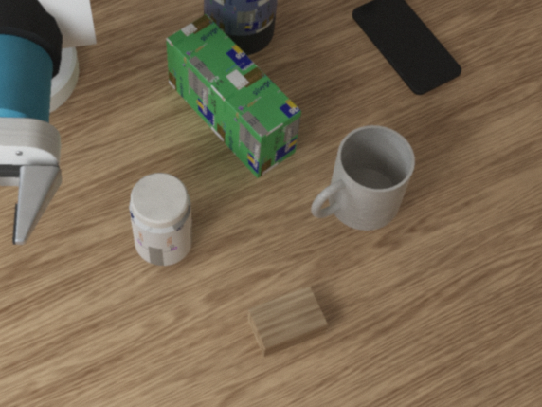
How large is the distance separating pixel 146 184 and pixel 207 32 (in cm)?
21.5

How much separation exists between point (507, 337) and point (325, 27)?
0.445m

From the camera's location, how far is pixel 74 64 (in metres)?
1.117

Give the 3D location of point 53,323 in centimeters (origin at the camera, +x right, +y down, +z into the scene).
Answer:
(-22.8, 12.5, 99.8)

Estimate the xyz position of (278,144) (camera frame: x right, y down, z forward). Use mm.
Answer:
(8, -65, 1062)

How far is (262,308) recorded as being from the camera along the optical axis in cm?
99.0

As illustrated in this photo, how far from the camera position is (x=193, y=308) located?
3.328 ft

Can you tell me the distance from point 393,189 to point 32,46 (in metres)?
0.430

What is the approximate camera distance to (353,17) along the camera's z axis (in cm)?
120.6

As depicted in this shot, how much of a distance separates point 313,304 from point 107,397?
231mm

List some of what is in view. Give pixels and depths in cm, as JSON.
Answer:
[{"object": "jar", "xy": [161, 218], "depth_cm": 94.7}, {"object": "box", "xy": [232, 95], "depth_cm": 104.1}, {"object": "mug", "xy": [370, 168], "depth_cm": 110.3}, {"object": "block", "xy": [287, 321], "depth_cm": 98.5}]

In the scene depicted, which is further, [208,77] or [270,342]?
[208,77]

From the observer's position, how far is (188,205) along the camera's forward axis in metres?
0.968

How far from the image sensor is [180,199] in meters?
0.958

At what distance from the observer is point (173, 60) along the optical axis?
43.03 inches

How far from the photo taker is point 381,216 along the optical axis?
104.6 centimetres
